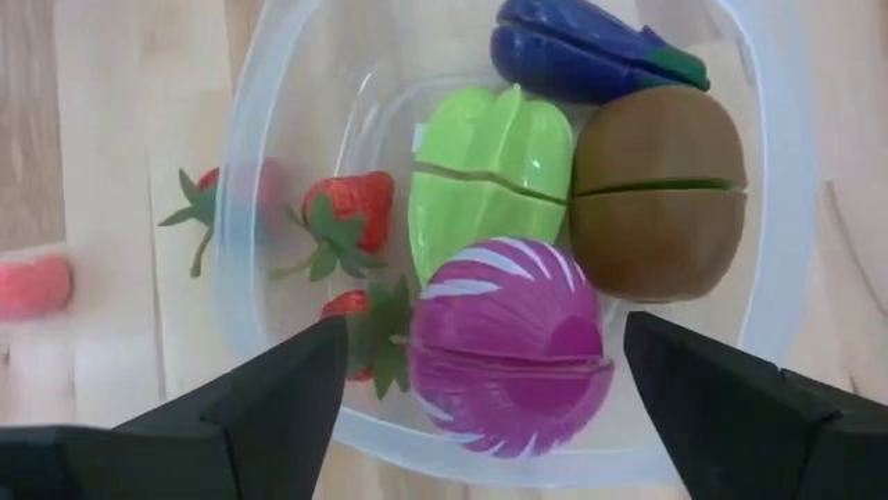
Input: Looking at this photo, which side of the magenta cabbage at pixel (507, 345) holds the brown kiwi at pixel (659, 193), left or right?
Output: right
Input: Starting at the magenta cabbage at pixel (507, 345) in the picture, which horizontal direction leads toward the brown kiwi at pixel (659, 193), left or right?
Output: right
